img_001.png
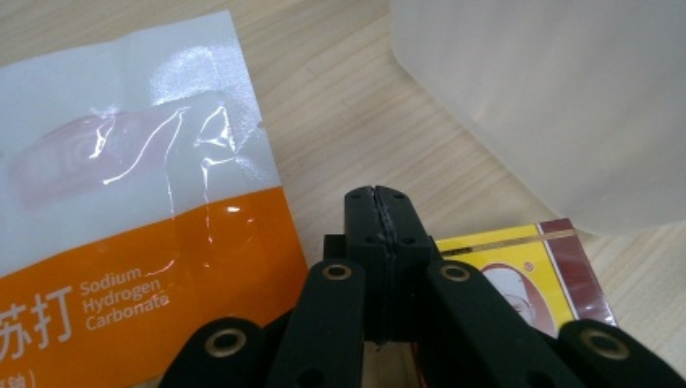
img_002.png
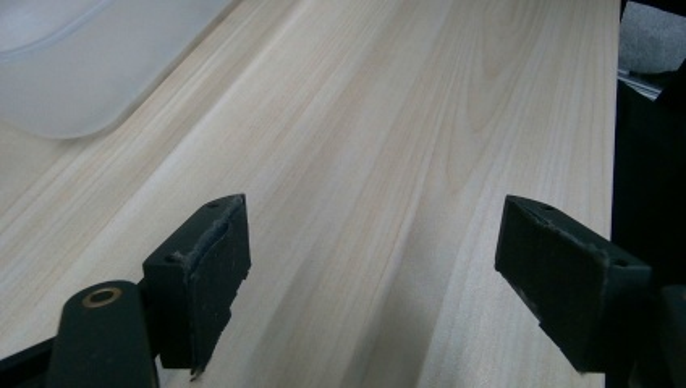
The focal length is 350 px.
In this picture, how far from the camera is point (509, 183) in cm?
16.2cm
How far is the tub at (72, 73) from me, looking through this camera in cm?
12.8cm
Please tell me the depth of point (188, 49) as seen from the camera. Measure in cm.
18.3cm
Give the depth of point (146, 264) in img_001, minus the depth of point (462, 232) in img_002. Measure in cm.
-5.7cm
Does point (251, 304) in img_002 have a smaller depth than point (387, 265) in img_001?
No
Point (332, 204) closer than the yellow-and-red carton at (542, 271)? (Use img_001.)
No
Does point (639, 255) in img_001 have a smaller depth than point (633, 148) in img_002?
Yes
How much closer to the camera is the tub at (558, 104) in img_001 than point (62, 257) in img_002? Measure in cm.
2.5cm
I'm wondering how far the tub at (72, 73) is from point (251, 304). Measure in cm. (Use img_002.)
10.7cm
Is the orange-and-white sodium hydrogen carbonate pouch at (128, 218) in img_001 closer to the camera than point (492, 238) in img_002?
Yes
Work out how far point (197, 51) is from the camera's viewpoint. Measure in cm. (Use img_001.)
10.9cm
